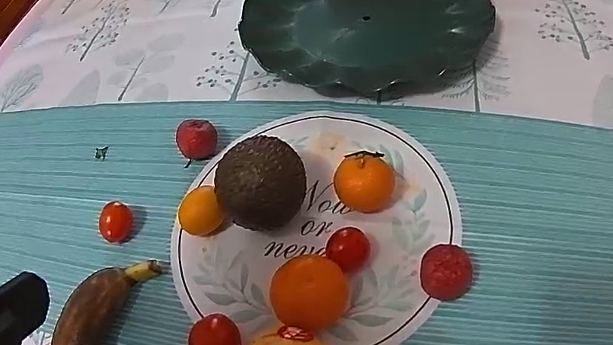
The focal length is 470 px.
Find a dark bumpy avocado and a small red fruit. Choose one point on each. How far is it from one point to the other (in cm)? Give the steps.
Dark bumpy avocado: pixel (260, 174), depth ≈ 28.4 cm
Small red fruit: pixel (447, 270), depth ≈ 26.8 cm
Offset in the image plane ≈ 12.6 cm
Depth offset = 28.4 - 26.8 = 1.6 cm
Total distance = sqrt(offset in the image plane^2 + depth offset^2) = sqrt(12.6^2 + 1.6^2) = 12.7 cm
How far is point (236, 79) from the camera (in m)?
0.406
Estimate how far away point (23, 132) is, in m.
0.421
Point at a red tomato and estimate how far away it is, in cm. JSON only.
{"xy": [214, 339], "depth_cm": 26.3}
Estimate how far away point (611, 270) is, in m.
0.279
